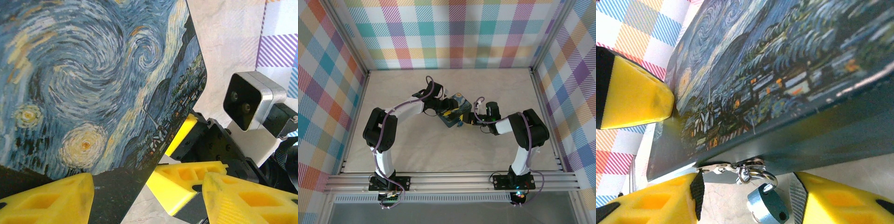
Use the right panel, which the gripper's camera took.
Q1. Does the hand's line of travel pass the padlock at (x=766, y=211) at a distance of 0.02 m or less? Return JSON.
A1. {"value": false}

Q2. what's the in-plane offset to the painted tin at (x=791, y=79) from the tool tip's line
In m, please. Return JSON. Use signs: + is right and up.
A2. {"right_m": 0.011, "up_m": 0.059}

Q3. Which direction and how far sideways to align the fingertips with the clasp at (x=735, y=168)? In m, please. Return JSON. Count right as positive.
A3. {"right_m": -0.005}

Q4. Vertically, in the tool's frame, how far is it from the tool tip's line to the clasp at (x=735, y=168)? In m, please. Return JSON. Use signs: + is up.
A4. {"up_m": 0.010}

